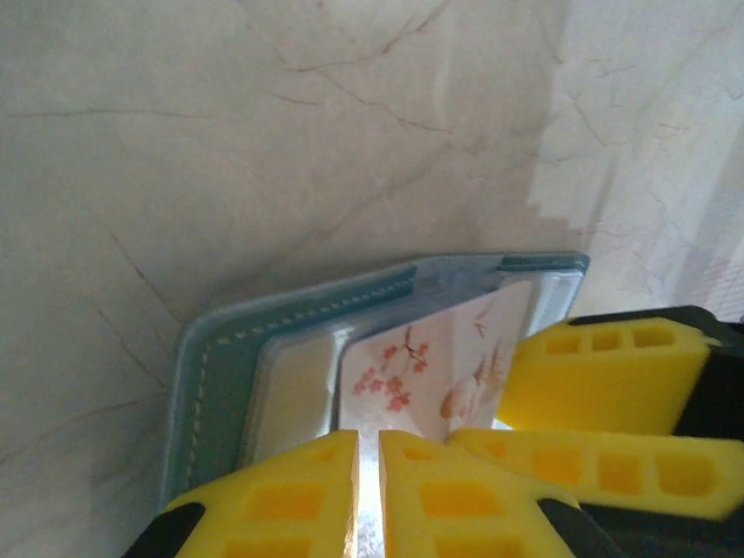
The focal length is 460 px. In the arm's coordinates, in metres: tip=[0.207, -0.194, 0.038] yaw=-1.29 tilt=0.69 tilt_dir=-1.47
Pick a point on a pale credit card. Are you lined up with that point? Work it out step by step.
Pale credit card: at (436, 362)
Going straight down, the gripper lands at: (304, 387)
Offset right in the picture ≈ 0.025 m
Offset up in the picture ≈ 0.006 m
Picture right, in the arm's axes = (cos(yaw), sin(yaw)) = (cos(-1.29), sin(-1.29)) = (0.277, -0.961)
Picture up, in the arm's axes = (-sin(yaw), cos(yaw)) = (0.961, 0.277)
Move = offset right × picture right + offset up × picture up = 0.025 × (0.277, -0.961) + 0.006 × (0.961, 0.277) = (0.013, -0.022) m
New position = tip + move = (0.207, -0.194) + (0.013, -0.022) = (0.220, -0.216) m
Length of the move = √(0.013² + (-0.022)²) = 0.026 m
Lined up (within 0.02 m)? 0.026 ≥ 0.02, so no
